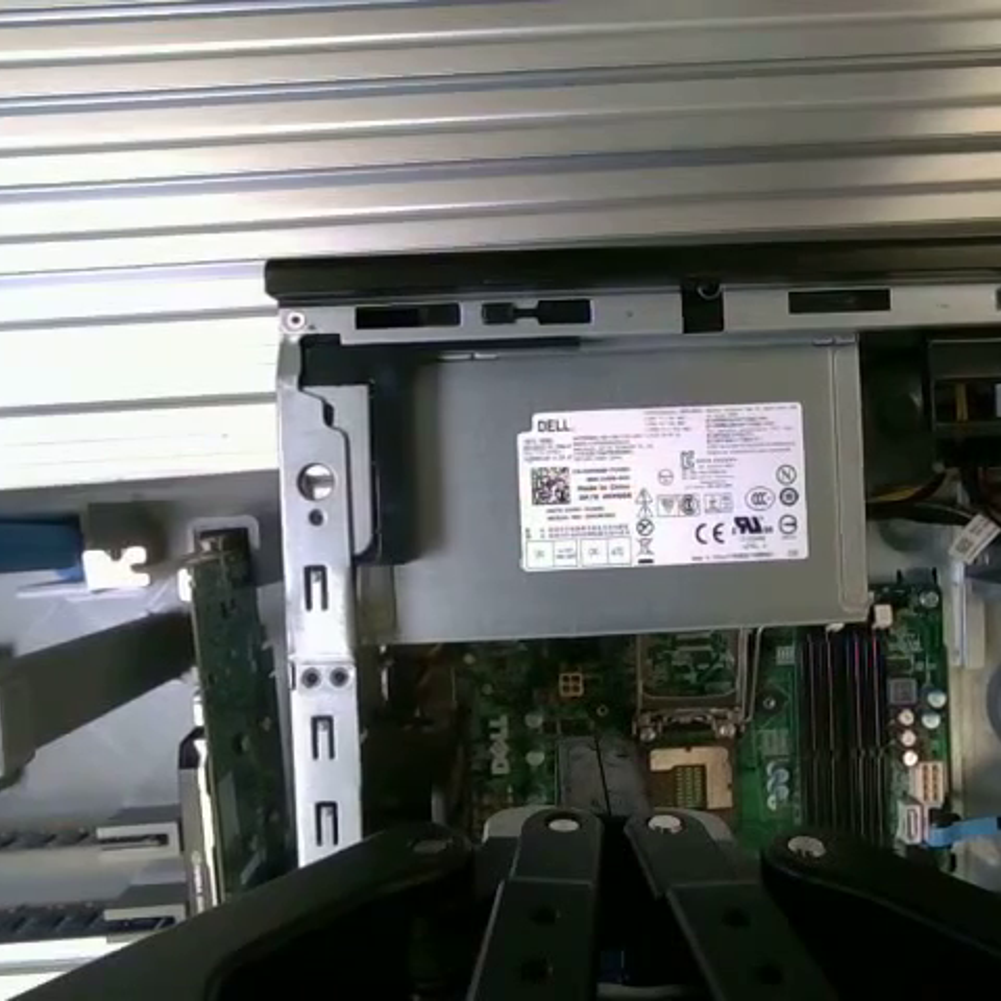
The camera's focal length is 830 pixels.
Prompt: I want to know how far the white label is from the camera. No need to be exact.
Response: 0.22 meters.

Prompt: Grasp planning: width of the white label? No need to be exact.
Response: 0.04 meters.

Prompt: Longest visible extent of the white label? No need to be exact.
Response: 0.08 meters.

Prompt: Estimate, in the real 3D scene, the distance from the grey power supply at column 476, row 566 to the white label at column 657, row 489. No need to be exact.
Response: 0.05 meters.

